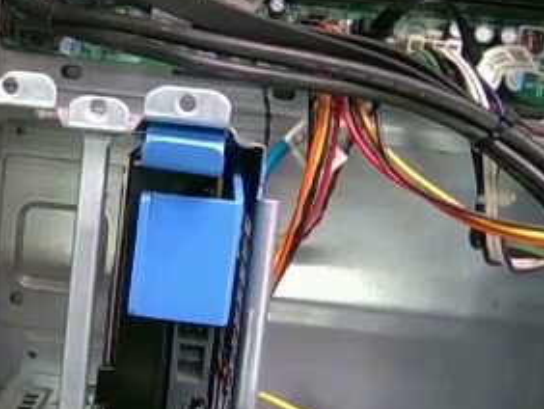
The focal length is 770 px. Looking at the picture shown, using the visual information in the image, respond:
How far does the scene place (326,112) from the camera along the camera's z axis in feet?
0.799

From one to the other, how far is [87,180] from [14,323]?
6.93 inches

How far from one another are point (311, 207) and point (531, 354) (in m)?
0.142

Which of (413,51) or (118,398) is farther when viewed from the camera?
(413,51)

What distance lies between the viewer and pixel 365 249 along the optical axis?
325mm

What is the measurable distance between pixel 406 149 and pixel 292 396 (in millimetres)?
113

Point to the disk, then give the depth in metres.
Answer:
[180,288], 0.158 metres

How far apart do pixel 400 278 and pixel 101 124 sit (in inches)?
7.94

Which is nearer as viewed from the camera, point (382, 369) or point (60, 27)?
point (60, 27)

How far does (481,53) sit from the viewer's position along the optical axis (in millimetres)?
289

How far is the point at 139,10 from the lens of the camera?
0.227 m

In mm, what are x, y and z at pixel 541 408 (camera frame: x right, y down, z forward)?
(110, 84, 341)

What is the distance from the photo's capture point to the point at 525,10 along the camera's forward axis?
29.7 cm

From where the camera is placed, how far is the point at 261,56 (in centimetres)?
22.5

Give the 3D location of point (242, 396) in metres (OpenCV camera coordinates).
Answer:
(-0.007, 0.043, 0.174)

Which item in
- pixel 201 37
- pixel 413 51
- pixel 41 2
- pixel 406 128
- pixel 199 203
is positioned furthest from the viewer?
pixel 406 128

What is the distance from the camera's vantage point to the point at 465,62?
270 millimetres

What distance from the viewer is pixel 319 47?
0.756 feet
